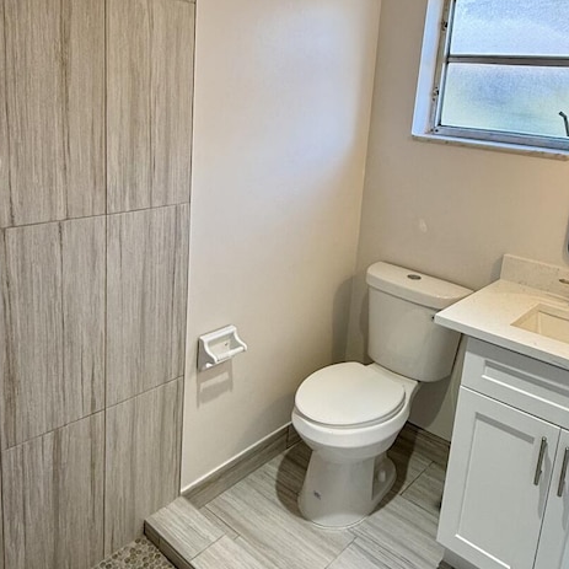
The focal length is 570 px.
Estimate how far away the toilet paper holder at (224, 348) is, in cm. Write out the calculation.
Edges: (196, 362), (246, 344)
Actual size ≈ 18.8 cm
Apparent size = √((246 - 196)² + (362 - 344)²) = 53 px
Distance = focal length · actual size / apparent size = 570 · 18.8 / 53 = 202.2 cm
